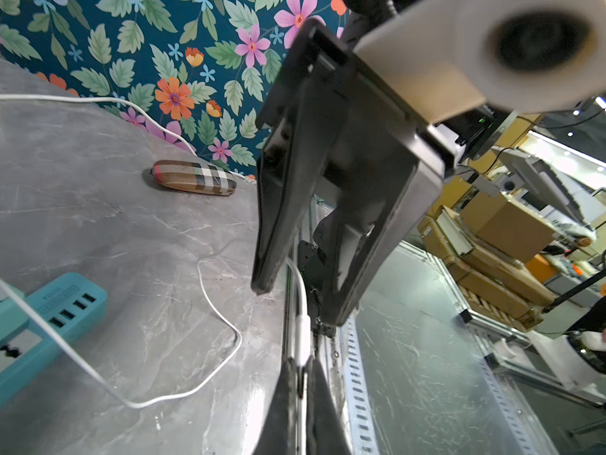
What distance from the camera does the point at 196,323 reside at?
1.096 feet

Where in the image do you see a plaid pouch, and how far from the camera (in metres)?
(192, 181), 0.494 metres

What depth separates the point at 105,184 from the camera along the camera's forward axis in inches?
16.79

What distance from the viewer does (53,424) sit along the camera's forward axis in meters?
0.213

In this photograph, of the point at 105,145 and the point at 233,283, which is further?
the point at 105,145

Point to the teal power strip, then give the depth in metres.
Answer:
(71, 297), 0.259 metres

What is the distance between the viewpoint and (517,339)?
29.90 inches

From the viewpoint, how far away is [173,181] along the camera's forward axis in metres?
0.474

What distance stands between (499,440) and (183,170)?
29.17 inches

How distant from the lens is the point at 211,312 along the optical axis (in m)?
0.355

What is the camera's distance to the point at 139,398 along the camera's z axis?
0.253 metres

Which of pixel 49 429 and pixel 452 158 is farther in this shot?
pixel 49 429

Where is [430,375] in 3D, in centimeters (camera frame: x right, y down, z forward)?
(24.3, 26.4, 47.9)

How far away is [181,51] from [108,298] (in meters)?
0.512

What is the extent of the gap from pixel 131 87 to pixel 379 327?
74.2 centimetres

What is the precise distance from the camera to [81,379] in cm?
24.2

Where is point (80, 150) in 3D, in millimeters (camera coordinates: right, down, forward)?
(-391, -126, 451)

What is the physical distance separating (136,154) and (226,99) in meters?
0.233

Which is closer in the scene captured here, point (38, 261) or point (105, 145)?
point (38, 261)
